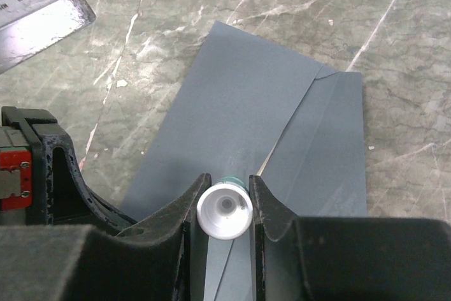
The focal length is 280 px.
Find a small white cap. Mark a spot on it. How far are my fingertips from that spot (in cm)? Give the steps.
Where the fingertips would meet: at (231, 181), depth ≈ 14.9 cm
Small white cap: at (225, 205), depth ≈ 10.6 cm
Forward = object depth − fingertip depth = 10.6 − 14.9 = -4.3 cm
Right of the fingertips ≈ -0.1 cm
Down from the fingertips ≈ 0.4 cm
Distance = √(forward² + right² + down²) = √((-4.3)² + (-0.1)² + 0.4²) = 4.3 cm
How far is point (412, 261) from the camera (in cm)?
3.1
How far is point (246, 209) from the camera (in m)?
0.101
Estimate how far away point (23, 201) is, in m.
0.093
